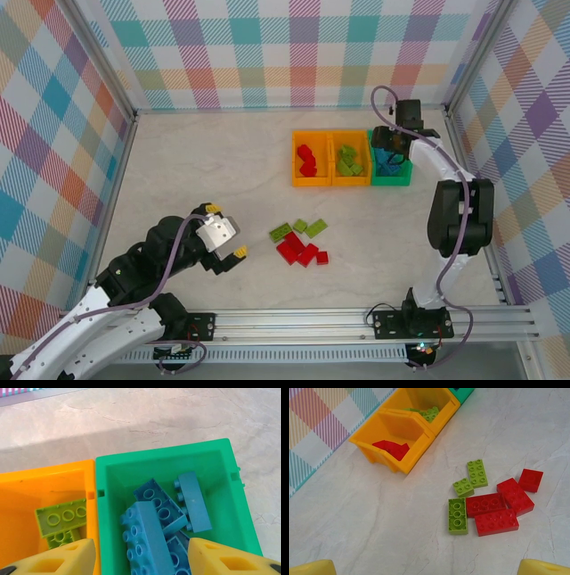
Does the end effector have to travel left to line up with the orange plastic bin at [441, 413]?
Answer: no
Along the gripper's pointing direction, would the orange plastic bin at [441, 413] lie beyond a 30 cm advance?
Answer: yes
